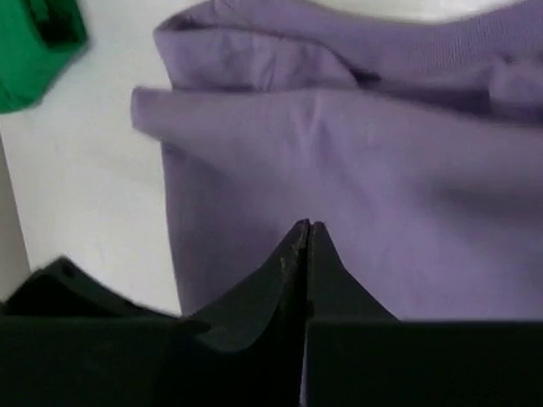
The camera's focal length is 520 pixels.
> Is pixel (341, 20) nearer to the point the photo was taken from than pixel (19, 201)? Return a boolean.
True
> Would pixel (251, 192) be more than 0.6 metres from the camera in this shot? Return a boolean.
False
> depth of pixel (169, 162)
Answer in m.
Roughly 0.285 metres
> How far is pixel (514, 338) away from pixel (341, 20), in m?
Roughly 0.189 metres
